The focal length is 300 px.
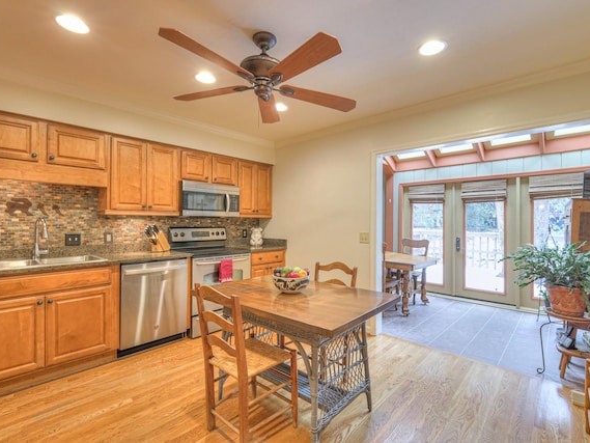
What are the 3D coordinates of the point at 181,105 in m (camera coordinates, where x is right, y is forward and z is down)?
(-1.16, 3.20, -1.20)

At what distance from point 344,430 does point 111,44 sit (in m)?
2.92

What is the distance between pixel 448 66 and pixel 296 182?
239 centimetres

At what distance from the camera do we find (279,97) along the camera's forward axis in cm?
290

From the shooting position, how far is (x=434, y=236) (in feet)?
17.2

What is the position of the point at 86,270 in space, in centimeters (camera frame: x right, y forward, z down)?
(-175, 265, 41)

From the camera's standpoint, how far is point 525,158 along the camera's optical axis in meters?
4.21

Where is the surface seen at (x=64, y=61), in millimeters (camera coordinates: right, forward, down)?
(-1721, 2369, -1198)

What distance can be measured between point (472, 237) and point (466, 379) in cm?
302

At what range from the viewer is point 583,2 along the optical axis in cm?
154

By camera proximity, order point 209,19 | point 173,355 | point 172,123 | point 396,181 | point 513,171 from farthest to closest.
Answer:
1. point 396,181
2. point 513,171
3. point 172,123
4. point 173,355
5. point 209,19

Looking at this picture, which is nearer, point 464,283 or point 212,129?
point 212,129

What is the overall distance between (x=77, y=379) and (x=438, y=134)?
12.5 ft

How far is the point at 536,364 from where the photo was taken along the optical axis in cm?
264

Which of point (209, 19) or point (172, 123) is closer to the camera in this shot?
point (209, 19)

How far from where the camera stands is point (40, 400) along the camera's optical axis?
2.25 metres

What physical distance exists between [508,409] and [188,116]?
3.96 metres

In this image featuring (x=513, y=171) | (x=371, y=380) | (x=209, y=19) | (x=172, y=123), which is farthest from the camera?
(x=513, y=171)

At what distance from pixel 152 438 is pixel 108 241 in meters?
2.17

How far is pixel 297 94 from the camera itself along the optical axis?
1944mm

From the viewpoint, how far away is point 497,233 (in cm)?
457

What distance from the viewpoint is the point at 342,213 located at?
12.1 ft

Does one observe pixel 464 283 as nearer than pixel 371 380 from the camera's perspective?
No
